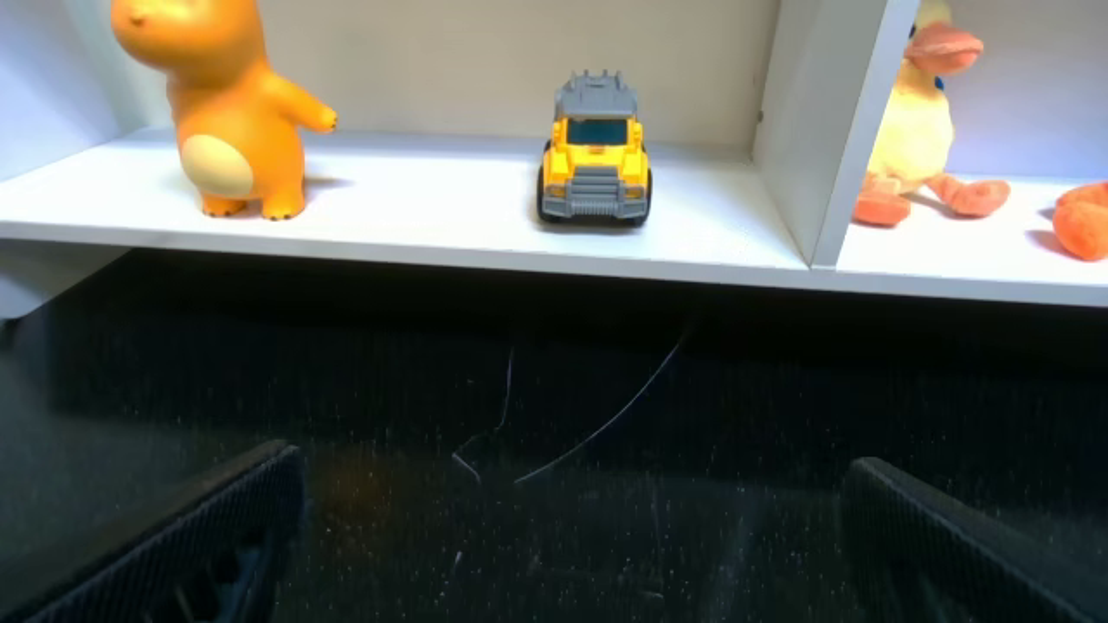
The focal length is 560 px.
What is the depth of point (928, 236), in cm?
31.0
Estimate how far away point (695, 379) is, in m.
0.352
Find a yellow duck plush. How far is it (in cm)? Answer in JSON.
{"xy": [906, 166], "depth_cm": 32.8}
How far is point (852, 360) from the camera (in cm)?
36.5
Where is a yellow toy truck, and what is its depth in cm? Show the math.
Position in the image: (594, 172)
Edge pixels: (546, 145), (644, 149)
Span in the image = sqrt((644 - 546)^2 + (149 - 145)^2) = 98 px
True span: about 5.2 cm
Depth = focal length * true span / span in the image = 560 * 5.2 / 98 = 29.7 cm
